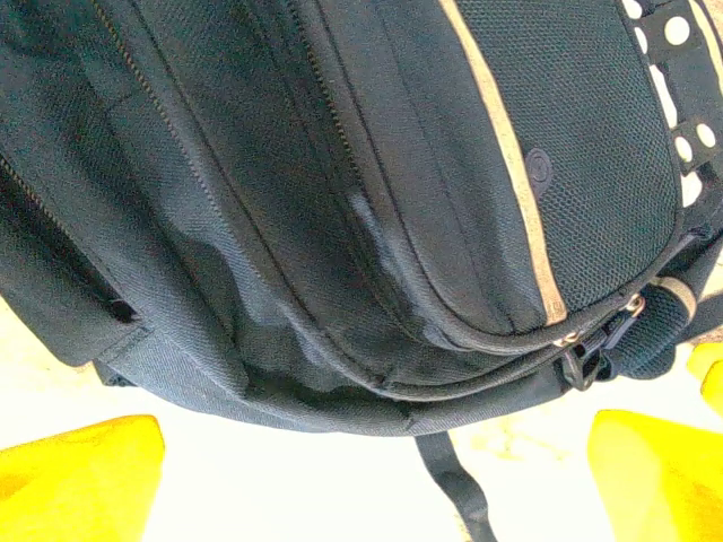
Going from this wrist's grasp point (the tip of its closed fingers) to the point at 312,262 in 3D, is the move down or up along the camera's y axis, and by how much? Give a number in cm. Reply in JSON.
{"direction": "up", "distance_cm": 3.7}

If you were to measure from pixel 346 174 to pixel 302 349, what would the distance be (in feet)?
0.19

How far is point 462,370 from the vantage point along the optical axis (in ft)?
0.49

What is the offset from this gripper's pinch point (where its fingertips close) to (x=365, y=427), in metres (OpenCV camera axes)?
(-0.002, 0.018, 0.058)

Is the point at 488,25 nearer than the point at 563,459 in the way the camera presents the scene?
Yes

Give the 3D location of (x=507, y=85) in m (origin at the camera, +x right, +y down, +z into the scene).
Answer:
(0.046, -0.060, 0.143)

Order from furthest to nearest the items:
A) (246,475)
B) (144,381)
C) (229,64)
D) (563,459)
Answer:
(563,459)
(246,475)
(144,381)
(229,64)

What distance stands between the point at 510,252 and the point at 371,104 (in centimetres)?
6.1

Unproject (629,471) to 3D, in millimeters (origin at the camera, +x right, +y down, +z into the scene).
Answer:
(48, 36, 80)

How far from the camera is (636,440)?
7.8 cm

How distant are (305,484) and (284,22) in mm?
224

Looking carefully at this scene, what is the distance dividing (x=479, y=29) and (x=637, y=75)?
3.18 inches

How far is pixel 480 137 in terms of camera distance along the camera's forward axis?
0.13 meters

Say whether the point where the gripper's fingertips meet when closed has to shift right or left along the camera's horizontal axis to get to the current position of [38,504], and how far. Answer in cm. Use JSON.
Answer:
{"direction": "left", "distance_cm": 4.7}

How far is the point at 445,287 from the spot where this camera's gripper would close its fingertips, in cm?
4.7

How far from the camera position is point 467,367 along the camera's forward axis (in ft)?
0.49

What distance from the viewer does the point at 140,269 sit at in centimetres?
11.7

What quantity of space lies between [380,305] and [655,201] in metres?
0.13

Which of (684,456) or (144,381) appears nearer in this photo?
(684,456)

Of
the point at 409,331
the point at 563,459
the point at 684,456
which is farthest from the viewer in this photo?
the point at 563,459

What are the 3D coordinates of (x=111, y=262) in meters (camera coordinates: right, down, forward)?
(-0.068, -0.002, 0.117)

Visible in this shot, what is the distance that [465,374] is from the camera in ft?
0.49

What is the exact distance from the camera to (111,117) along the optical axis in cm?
11.9

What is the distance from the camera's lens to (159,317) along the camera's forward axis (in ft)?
0.39

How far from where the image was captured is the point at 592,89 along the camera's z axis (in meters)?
0.16

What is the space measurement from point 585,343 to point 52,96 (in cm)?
22.9

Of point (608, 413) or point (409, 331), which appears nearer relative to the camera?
point (608, 413)
